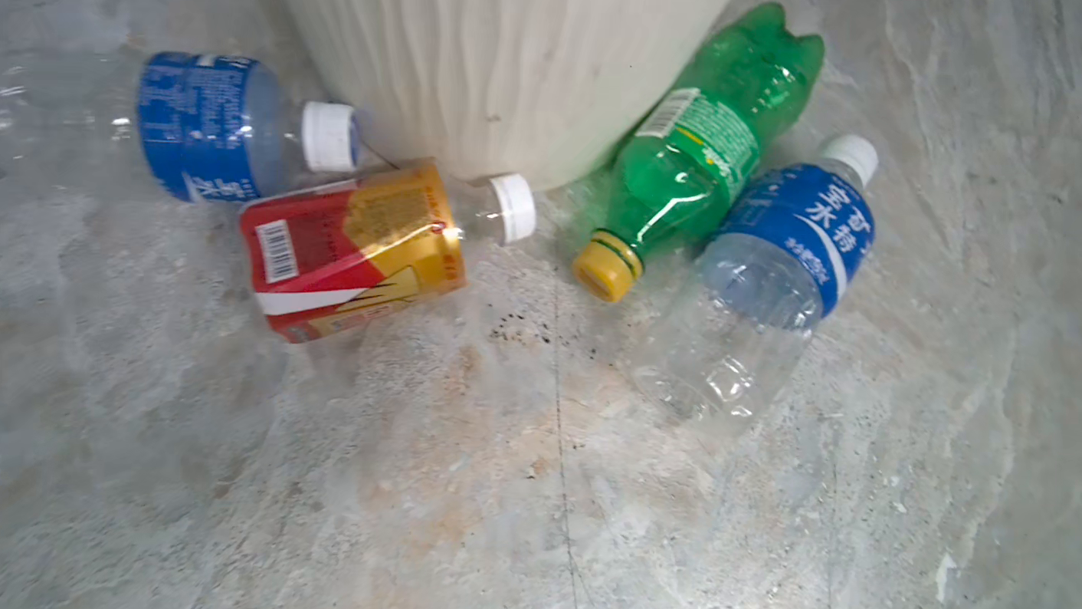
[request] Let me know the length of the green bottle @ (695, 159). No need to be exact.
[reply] 154 millimeters
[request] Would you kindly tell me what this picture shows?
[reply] It shows four capped plastic bottles lying on a mottled grey surface beside a white, ridged object.
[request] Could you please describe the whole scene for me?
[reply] Four plastic bottles are lying on their sides on a grey, marbled surface, around the base of a white object with a rippled texture. Two are clear with blue labels and white caps, one has a red and gold label with a white cap, and one is green with a yellow cap. There are also some small dark specks on the surface between them.
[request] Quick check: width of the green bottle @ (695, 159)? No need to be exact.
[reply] 58 millimeters
